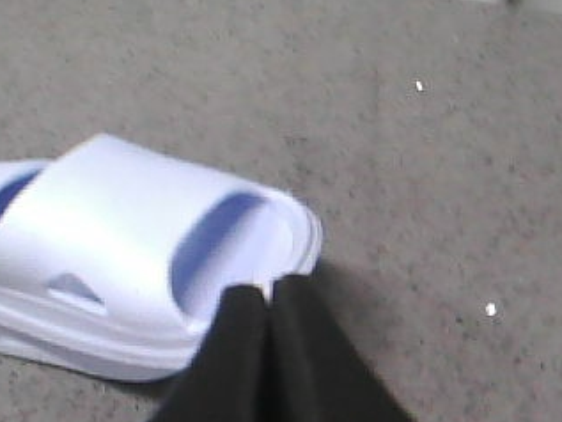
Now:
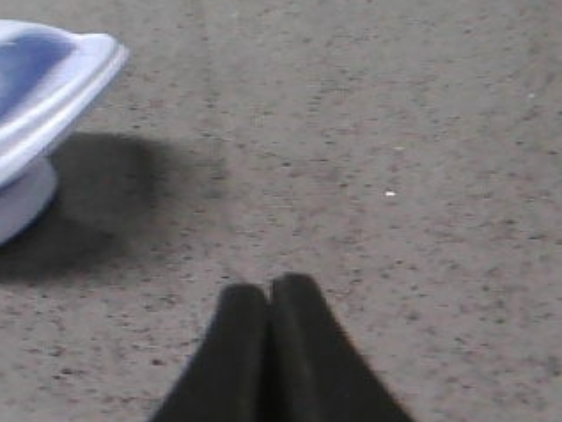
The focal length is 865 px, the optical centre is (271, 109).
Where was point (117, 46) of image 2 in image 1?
[313, 224]
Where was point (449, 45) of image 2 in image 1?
out of view
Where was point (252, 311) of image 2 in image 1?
on the gripper
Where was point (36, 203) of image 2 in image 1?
hidden
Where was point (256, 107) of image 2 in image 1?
[432, 239]
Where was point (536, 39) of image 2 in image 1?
out of view
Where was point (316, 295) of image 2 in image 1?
on the gripper
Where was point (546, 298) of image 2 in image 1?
out of view
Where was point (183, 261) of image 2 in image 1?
out of view
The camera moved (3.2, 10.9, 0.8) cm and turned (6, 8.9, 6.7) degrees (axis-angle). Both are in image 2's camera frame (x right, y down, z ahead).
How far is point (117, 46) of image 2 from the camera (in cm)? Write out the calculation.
Same point in image 1: (313, 224)
Lens distortion: small
With the camera's turn undone = (313, 224) rotated by (-6, -8.9, -6.7) degrees = (197, 320)
Disparity in y = 320 - 46 = 274 px
Pixels from centre = 320 - 109 = 211 px
Depth = (focal length · move down - pixels from centre · move ahead) / disparity = (865 · 10.9 - 211 · 0.8) / 274 = (9428.5 - 168.8) / 274 = 9259.7 / 274 = 33.8 cm
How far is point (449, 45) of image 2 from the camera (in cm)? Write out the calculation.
Same point in image 1: out of view, so can't triangulate
Estimated depth ≈ 47.1 cm
